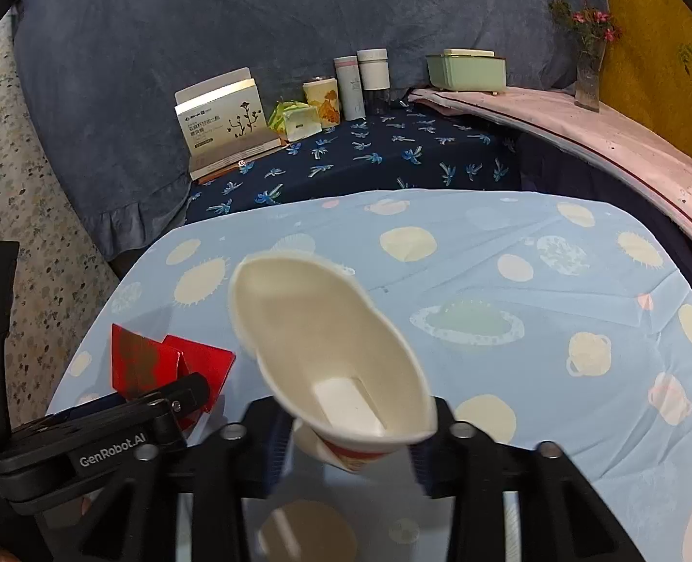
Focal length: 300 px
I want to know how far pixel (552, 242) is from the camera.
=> I'd estimate 0.220 m.
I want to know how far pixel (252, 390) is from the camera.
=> I'd estimate 0.168 m.
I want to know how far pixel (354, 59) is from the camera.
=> I'd estimate 0.644 m.
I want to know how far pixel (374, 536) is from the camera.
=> I'd estimate 0.099 m.
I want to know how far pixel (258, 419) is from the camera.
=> I'd estimate 0.080 m.
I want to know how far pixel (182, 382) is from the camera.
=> I'd estimate 0.134 m.
